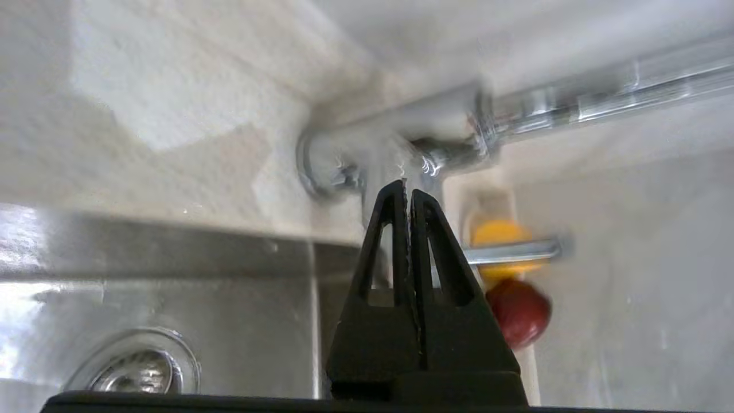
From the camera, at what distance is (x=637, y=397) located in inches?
16.99

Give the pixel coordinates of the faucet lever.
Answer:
(516, 251)

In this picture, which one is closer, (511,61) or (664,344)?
(511,61)

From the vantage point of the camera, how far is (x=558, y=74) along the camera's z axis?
27.3cm

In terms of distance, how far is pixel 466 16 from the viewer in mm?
206

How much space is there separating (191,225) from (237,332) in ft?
1.00

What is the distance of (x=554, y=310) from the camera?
497 millimetres

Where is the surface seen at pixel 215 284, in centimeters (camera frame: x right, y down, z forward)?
(-17.1, 8.1, 41.5)

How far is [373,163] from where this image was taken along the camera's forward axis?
0.20m

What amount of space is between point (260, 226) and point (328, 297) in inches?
14.45

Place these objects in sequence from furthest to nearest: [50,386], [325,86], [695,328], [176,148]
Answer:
[695,328] > [50,386] > [325,86] > [176,148]

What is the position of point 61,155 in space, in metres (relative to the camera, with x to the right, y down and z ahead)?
(-0.106, -0.019, 0.128)

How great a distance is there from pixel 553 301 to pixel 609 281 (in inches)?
2.80

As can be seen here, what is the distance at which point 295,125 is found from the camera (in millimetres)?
227

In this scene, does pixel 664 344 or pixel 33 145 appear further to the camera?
pixel 664 344

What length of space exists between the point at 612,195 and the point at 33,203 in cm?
56.0

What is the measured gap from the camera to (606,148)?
429 mm

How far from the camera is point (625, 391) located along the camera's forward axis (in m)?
0.44
